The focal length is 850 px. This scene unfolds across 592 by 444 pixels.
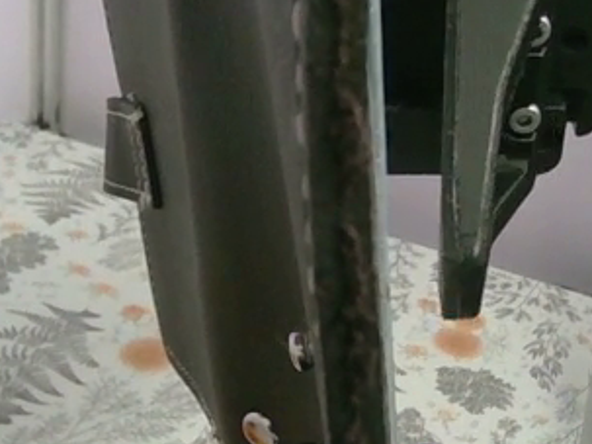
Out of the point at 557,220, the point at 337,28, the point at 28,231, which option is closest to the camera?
the point at 337,28

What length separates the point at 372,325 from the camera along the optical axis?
0.070 meters

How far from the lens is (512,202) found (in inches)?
7.64

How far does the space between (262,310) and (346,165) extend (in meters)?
0.064

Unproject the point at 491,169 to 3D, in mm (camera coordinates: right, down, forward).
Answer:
(33, -9, 142)

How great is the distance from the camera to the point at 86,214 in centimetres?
82.9

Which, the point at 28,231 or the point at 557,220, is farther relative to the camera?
the point at 557,220

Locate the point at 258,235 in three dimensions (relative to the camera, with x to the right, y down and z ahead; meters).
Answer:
(-0.005, 0.002, 0.121)

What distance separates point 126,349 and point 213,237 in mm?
540

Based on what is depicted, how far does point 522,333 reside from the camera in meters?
0.727

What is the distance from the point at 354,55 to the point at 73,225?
0.770 metres

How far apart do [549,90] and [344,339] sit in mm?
147

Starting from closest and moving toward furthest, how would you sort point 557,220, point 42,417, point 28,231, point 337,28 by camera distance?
point 337,28, point 42,417, point 28,231, point 557,220

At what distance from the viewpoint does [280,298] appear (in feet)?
0.400

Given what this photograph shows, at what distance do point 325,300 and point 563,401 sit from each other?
0.629 metres

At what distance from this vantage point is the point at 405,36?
18.4cm

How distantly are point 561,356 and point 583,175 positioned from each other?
0.216m

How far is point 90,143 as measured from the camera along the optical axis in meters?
1.059

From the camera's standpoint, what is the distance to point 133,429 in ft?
1.881

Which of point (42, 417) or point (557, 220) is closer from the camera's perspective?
point (42, 417)

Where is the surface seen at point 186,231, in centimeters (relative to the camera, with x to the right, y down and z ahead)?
(-1.7, 0.1, 13.8)

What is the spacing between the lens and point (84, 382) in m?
0.611

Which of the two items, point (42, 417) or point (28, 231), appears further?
point (28, 231)
